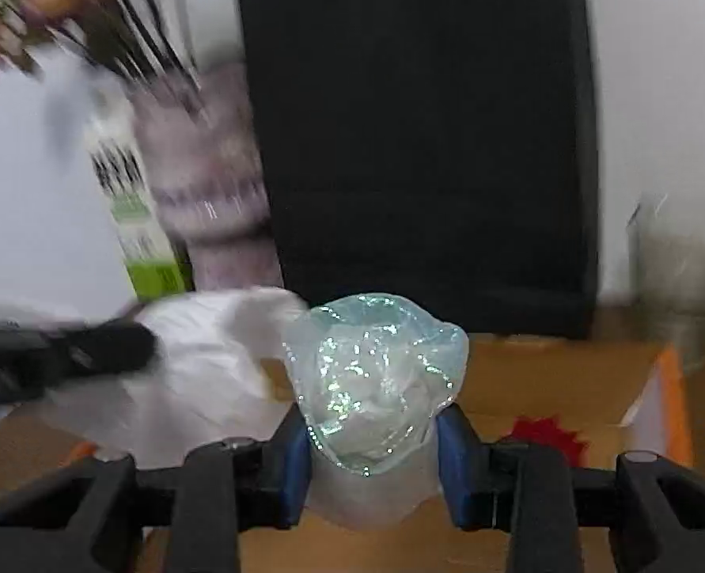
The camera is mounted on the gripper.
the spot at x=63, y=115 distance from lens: 0.705 meters.
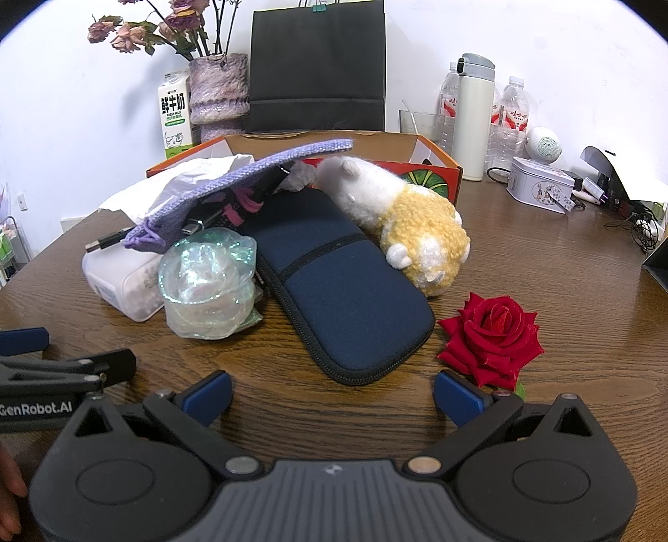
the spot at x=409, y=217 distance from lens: 0.185 meters.
